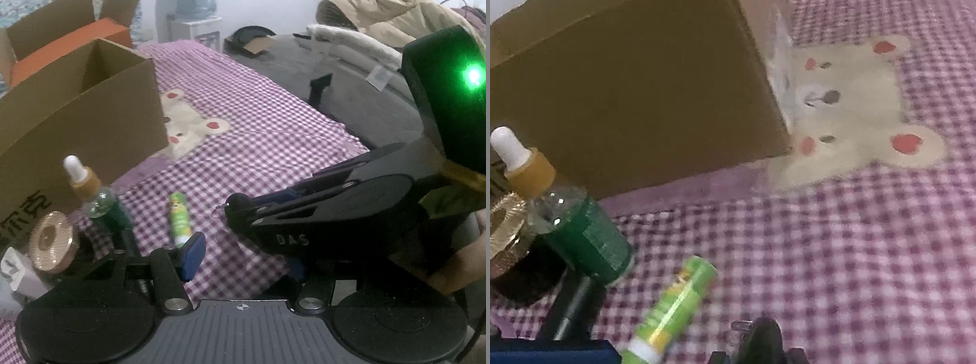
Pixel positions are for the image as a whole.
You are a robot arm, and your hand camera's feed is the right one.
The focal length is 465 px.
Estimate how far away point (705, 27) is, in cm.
18.7
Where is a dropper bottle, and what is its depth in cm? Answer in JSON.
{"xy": [558, 207], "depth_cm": 19.2}
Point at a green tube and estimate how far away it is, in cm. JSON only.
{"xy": [673, 316], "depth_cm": 18.8}
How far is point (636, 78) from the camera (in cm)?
20.8
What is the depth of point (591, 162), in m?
0.254
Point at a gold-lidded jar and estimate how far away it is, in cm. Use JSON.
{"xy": [499, 241], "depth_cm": 21.7}
